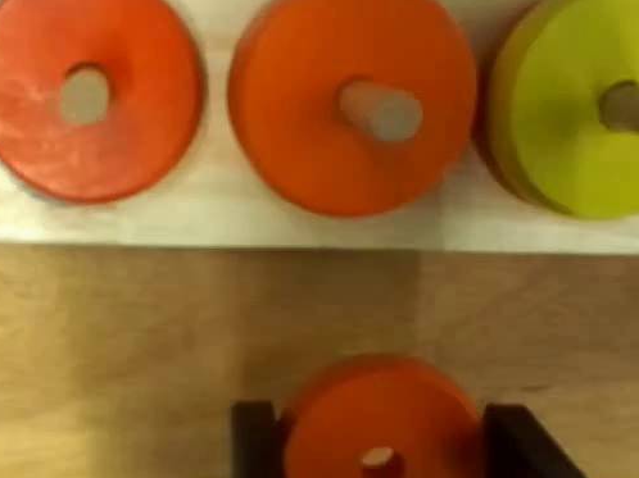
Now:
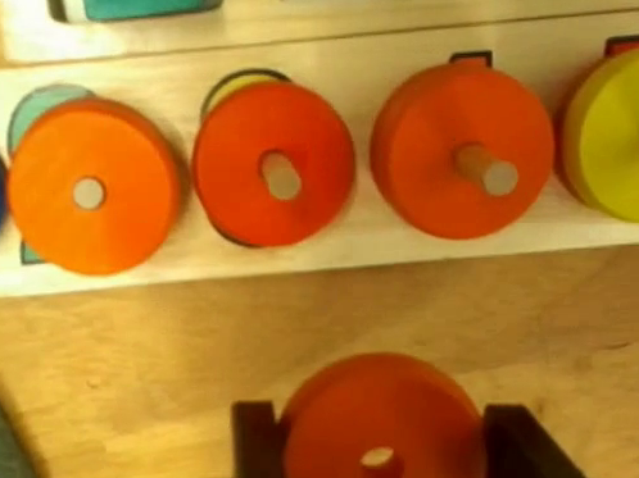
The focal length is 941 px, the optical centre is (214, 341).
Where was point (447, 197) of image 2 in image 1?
[325, 155]
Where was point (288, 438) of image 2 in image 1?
on the gripper
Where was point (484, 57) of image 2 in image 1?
out of view
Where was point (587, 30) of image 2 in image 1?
out of view
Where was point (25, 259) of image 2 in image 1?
out of view
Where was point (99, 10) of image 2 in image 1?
out of view
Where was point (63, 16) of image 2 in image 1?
out of view
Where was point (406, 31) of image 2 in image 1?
out of view
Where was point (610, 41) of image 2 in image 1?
out of view
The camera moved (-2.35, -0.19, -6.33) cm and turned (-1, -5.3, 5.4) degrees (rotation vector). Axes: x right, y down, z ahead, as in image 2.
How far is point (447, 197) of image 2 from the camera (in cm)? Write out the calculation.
Same point in image 1: (325, 155)
Lens distortion: small
Without the rotation = (325, 155) rotated by (1, 5.3, -5.4) degrees = (396, 121)
Shift in y = 121 - 197 = -76 px
Pixels from centre = 121 - 341 = -220 px
Depth = (focal length · move down - pixels from centre · move ahead) / shift = (941 · (-0.19) - (-220) · (-6.33)) / (-76) = (-178.79 - 1392.6) / (-76) = -1571.39 / (-76) = 20.7 cm
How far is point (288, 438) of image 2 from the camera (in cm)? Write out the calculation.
Same point in image 1: it moves with the camera, so can't triangulate
Estimated depth ≈ 16.7 cm
